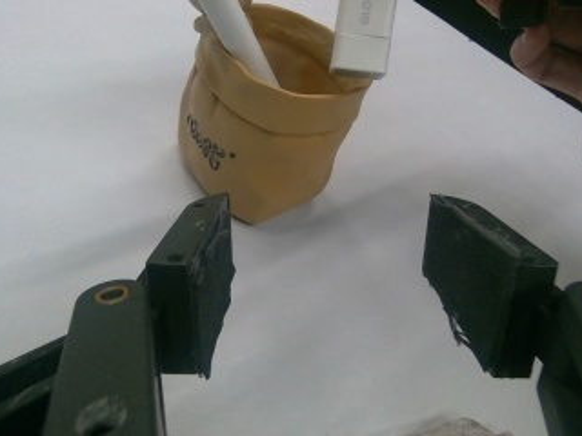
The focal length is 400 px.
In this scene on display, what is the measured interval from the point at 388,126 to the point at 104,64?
0.666ft

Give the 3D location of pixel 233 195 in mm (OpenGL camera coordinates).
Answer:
(-27, 11, -185)

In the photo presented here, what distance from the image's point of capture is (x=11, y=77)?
0.744 feet

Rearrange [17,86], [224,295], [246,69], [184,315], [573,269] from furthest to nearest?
1. [573,269]
2. [17,86]
3. [246,69]
4. [224,295]
5. [184,315]

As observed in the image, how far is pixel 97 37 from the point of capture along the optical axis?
277mm

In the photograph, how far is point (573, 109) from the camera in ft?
1.385

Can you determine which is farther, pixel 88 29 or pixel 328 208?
pixel 88 29

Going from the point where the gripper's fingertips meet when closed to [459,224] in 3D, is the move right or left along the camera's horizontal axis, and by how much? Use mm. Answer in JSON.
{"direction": "right", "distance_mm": 28}

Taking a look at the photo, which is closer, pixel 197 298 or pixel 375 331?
pixel 197 298

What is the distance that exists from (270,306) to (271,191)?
51 mm

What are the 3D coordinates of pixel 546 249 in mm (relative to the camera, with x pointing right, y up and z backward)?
(163, -20, -250)

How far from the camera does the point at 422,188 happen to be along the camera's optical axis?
259 millimetres

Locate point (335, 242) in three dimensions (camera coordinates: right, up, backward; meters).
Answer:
(0.023, -0.013, -0.208)

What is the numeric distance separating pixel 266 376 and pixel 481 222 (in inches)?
4.11

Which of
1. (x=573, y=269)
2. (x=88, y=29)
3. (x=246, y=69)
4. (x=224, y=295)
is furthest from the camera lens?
(x=88, y=29)

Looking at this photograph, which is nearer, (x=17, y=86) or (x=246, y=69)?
(x=246, y=69)

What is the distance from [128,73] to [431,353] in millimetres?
245

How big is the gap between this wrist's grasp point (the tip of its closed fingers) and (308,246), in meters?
0.090

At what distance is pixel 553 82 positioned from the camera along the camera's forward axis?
0.195 meters

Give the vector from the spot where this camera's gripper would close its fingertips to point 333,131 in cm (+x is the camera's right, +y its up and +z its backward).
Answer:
(0.9, 3.9, -5.8)

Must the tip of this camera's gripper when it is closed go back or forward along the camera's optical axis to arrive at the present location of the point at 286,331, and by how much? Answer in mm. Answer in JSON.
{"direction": "forward", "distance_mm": 56}

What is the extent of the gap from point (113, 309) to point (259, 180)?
117mm

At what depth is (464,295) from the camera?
8.5 cm

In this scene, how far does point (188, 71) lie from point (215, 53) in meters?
0.135

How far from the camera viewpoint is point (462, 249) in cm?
8.6

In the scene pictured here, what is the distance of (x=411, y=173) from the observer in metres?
0.267

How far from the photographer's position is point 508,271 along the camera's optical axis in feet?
0.233
